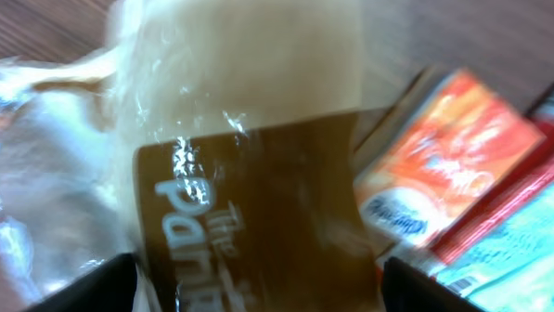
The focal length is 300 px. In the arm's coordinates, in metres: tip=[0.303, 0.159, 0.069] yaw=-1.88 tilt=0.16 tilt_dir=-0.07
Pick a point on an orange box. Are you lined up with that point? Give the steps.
Orange box: at (467, 137)
Going straight down, the gripper lands at: (267, 185)
Error right in the picture ~ 0.087 m
Error up in the picture ~ 0.033 m
Picture right, in the arm's axes = (cos(yaw), sin(yaw)) = (cos(-1.88), sin(-1.88)) = (-0.304, -0.953)
Picture up, in the arm's axes = (-sin(yaw), cos(yaw)) = (0.953, -0.304)
Move = error right * picture right + error up * picture up = 0.087 * (-0.304, -0.953) + 0.033 * (0.953, -0.304) = (0.005, -0.093) m
New position = tip + move = (0.303, 0.159) + (0.005, -0.093) = (0.308, 0.066) m
Distance to move = sqrt(0.005**2 + (-0.093)**2) = 0.093 m
Lined up (within 0.02 m)? 0.093 >= 0.02, so no
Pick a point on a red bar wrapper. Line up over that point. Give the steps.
Red bar wrapper: at (535, 172)
Going straight down, the gripper lands at: (267, 185)
Error right in the picture ~ 0.119 m
Error up in the picture ~ 0.018 m
Picture right, in the arm's axes = (cos(yaw), sin(yaw)) = (cos(-1.88), sin(-1.88)) = (-0.304, -0.953)
Picture up, in the arm's axes = (-sin(yaw), cos(yaw)) = (0.953, -0.304)
Move = error right * picture right + error up * picture up = 0.119 * (-0.304, -0.953) + 0.018 * (0.953, -0.304) = (-0.019, -0.119) m
New position = tip + move = (0.303, 0.159) + (-0.019, -0.119) = (0.284, 0.040) m
Distance to move = sqrt((-0.019)**2 + (-0.119)**2) = 0.121 m
Lined up already (within 0.02 m)? 0.121 >= 0.02, so no
